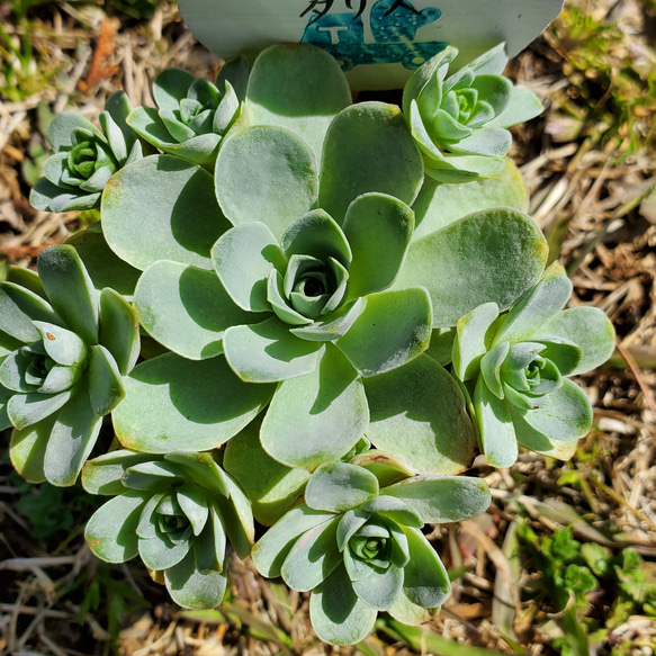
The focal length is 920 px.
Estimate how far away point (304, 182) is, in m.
0.23
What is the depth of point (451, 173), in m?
0.23
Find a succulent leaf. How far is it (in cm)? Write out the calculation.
Position in the image: (185, 405)
Opposite edges: (113, 414), (271, 394)
Size in pixels = sqrt((271 - 113)^2 + (414 - 394)^2) = 159 px
Real size ≈ 4.0 cm
Distance from the camera = focal length * real size / size in pixels = 920 * 4.0 / 159 = 23.1 cm
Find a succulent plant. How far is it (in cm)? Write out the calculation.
Position in the image: (293, 329)
Opposite edges: (14, 455), (536, 225)
Size in pixels = sqrt((536 - 14)^2 + (455 - 225)^2) = 570 px
Real size ≈ 14.1 cm
Distance from the camera = focal length * real size / size in pixels = 920 * 14.1 / 570 = 22.8 cm
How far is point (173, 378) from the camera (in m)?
0.23
